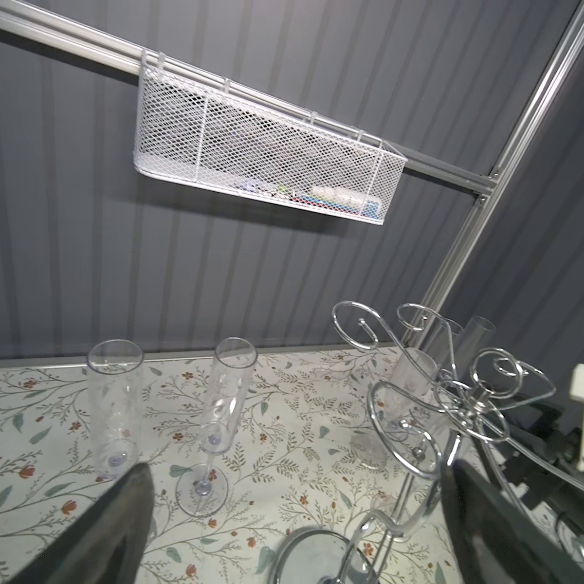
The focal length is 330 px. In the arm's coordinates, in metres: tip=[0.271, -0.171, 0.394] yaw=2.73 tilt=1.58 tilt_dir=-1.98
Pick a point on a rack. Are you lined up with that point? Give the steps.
Rack: at (463, 404)
Where the gripper would land if lowered straight down: below the picture
Gap right in the picture ≈ 0.150 m
Gap up in the picture ≈ 0.126 m
Picture right, in the arm's axes = (cos(yaw), sin(yaw)) = (cos(2.73), sin(2.73)) = (-0.916, 0.400)
Picture up, in the arm's axes = (-sin(yaw), cos(yaw)) = (-0.400, -0.916)
Move = gap right × picture right + gap up × picture up = 0.150 × (-0.916, 0.400) + 0.126 × (-0.400, -0.916) = (-0.188, -0.055) m
Target = tip + move = (0.271, -0.171) + (-0.188, -0.055) = (0.083, -0.226) m
Length of the move = √((-0.188)² + (-0.055)²) = 0.196 m
Lined up (within 0.02 m)? 0.196 ≥ 0.02, so no
